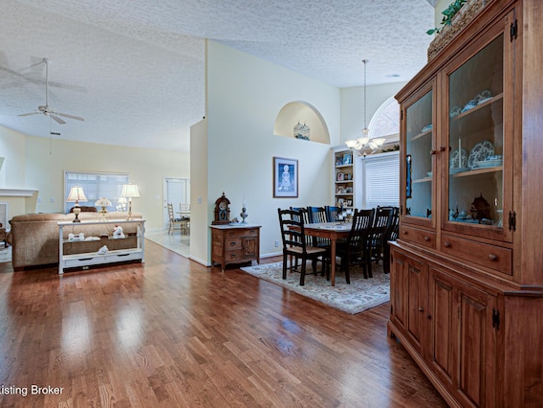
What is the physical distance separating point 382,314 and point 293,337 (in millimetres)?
1072

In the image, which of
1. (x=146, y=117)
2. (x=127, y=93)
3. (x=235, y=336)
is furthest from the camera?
(x=146, y=117)

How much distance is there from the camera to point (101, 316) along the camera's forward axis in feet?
8.80

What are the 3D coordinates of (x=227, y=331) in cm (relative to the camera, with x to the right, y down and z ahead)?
(-40, 113, 241)

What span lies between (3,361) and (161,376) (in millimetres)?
1200

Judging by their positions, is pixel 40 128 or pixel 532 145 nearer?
pixel 532 145

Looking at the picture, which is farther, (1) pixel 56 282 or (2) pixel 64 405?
(1) pixel 56 282

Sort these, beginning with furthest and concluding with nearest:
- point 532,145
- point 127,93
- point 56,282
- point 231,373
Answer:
point 127,93 → point 56,282 → point 231,373 → point 532,145

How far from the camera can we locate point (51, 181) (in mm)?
8356

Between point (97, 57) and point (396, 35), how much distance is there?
15.6 feet

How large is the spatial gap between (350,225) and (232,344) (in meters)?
2.59

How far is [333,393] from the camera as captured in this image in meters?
1.65

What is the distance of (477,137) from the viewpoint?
1.45 m

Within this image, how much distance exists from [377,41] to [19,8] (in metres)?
4.87

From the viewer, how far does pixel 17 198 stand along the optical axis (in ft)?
25.0

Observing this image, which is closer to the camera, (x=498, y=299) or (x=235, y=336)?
(x=498, y=299)

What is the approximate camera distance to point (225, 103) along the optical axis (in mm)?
4784

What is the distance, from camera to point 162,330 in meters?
2.41

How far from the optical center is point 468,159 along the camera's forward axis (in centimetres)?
151

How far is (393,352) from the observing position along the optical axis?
2.11 m

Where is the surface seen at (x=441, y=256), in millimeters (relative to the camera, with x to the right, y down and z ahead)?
(978, 301, 1615)

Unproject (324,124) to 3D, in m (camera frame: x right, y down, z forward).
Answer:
(1.25, -1.90, 6.56)

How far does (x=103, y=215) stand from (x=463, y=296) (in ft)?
18.3
